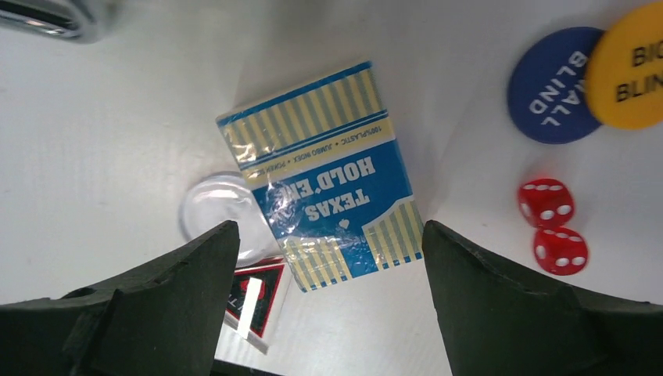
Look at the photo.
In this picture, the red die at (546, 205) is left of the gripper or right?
right
